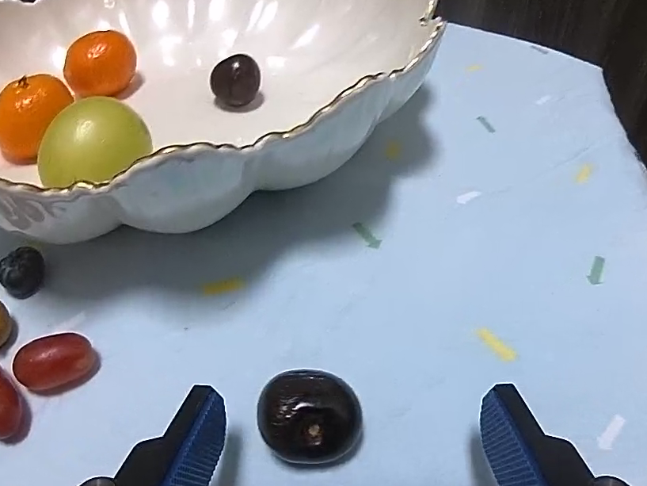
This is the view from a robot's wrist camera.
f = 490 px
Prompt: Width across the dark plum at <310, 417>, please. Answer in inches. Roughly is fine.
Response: I'd put it at 1 inch.

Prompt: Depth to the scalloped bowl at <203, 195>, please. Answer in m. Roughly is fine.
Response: Close to 0.14 meters.

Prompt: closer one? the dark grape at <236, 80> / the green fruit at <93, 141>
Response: The closer one is the green fruit.

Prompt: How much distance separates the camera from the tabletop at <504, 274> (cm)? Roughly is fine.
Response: Around 18 centimeters.

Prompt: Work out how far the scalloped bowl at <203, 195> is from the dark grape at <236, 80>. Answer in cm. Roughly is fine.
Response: Just about 12 centimeters.

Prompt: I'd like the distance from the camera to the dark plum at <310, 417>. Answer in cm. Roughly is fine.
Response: The depth is 12 centimeters.

